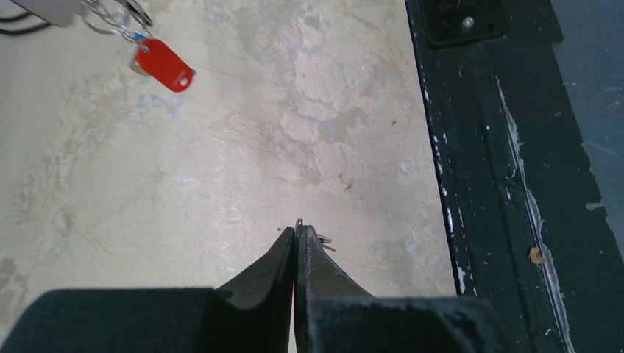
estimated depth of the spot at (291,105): 30.6 cm
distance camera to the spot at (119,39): 36.5 cm
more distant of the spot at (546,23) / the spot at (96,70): the spot at (96,70)
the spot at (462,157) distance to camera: 26.4 cm
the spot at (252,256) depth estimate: 27.1 cm
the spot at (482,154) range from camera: 26.2 cm
